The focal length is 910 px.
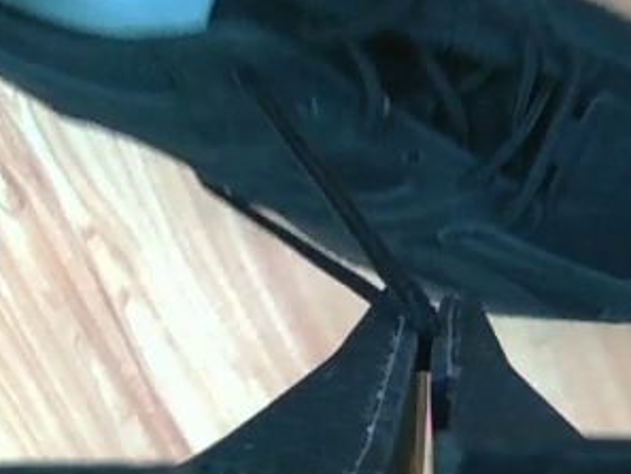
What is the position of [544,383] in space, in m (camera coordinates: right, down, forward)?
(0.081, 0.052, 0.315)

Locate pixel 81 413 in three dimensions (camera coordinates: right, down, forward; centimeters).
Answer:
(-7.8, 6.0, 33.4)

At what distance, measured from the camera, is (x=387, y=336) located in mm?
119

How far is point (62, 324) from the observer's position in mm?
328

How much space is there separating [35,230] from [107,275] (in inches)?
1.08

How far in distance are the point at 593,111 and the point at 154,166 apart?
145mm

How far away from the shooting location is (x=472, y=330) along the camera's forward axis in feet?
0.39

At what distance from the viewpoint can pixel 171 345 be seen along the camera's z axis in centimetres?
32.6

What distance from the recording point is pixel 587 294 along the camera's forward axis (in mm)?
289

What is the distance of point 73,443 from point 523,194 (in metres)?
0.18

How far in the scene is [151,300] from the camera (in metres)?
0.32

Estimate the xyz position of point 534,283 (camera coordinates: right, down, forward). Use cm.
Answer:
(7.1, 1.5, 28.8)

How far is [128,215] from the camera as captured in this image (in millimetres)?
318

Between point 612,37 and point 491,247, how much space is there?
0.251 ft

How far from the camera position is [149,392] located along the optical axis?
0.33m

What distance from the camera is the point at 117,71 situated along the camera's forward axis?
247 millimetres
